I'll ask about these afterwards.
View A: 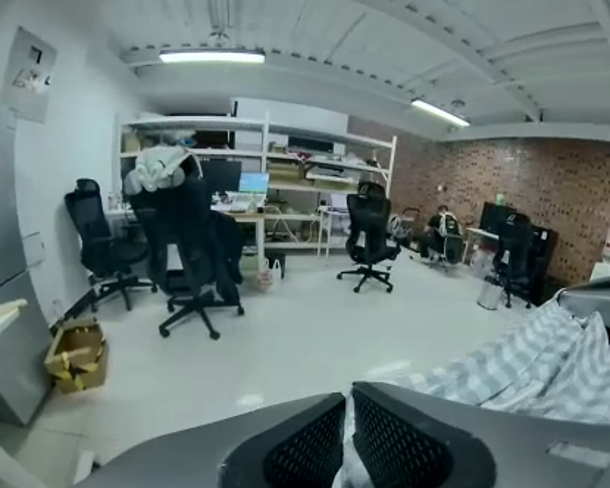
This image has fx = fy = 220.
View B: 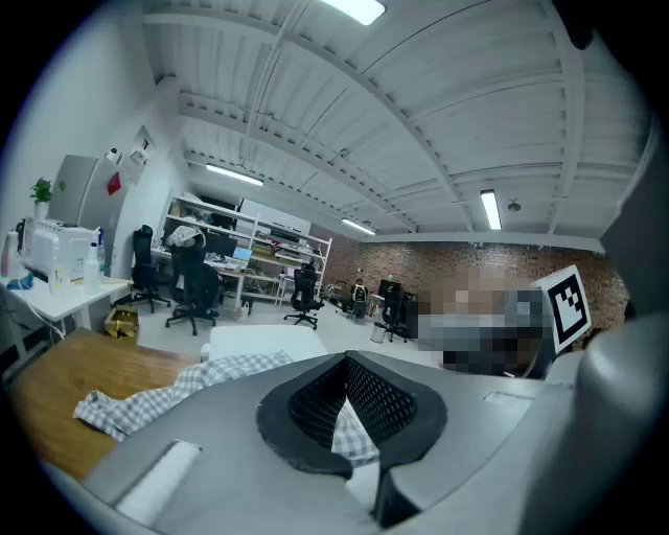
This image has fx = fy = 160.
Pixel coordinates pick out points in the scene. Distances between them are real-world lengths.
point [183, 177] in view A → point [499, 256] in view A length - 3.17 meters
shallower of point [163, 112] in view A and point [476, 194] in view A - Point [476, 194] in view A
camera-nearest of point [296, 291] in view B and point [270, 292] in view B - Point [296, 291] in view B
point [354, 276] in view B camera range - 5.56 meters
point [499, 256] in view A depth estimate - 2.08 meters
